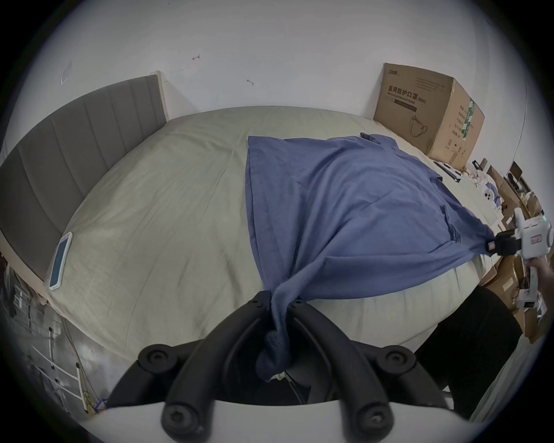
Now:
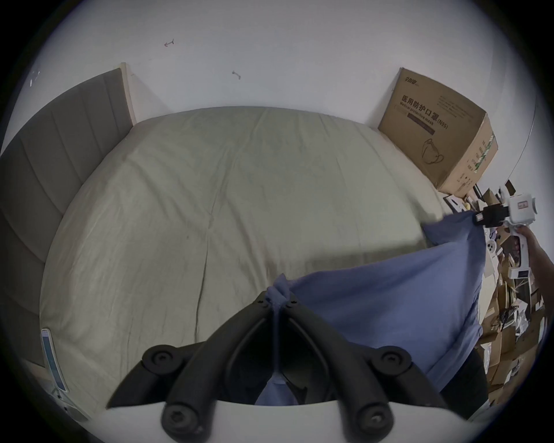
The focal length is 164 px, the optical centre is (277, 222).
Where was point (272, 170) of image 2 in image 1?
[276, 130]
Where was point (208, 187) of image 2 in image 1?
[234, 137]
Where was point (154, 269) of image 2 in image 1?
[194, 167]
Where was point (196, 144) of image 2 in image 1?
[223, 124]
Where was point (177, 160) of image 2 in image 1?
[211, 130]
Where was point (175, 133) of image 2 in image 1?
[205, 120]
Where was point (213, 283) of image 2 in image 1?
[234, 167]
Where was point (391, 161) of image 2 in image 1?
[377, 133]
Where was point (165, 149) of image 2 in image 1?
[200, 127]
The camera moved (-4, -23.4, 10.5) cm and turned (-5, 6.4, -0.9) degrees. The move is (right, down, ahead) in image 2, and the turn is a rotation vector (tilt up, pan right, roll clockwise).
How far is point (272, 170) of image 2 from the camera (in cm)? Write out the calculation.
Match in image 1: (276, 130)
Lens distortion: too large to triangulate
Depth by eye: about 36.7 cm
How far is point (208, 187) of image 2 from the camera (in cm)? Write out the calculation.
Match in image 1: (234, 137)
Lens distortion: too large to triangulate
Depth by eye: about 30.9 cm
